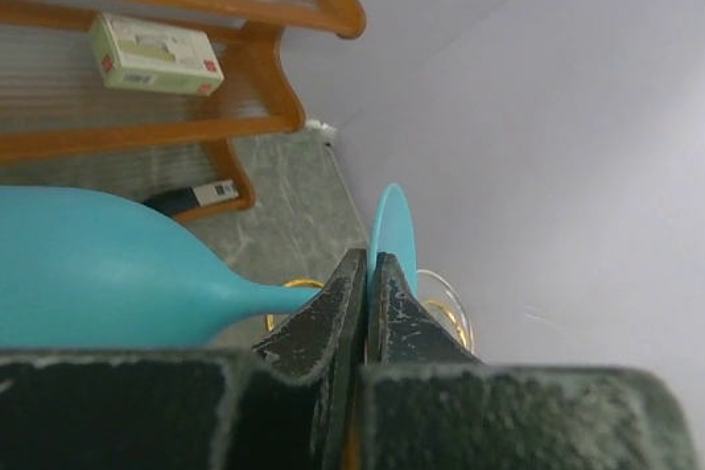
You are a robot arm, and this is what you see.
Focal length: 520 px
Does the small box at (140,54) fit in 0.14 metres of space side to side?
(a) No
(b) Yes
b
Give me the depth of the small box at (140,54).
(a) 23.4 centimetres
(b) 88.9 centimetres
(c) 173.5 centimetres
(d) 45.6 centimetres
d
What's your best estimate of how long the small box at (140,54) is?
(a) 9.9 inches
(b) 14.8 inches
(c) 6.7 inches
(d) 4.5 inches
d
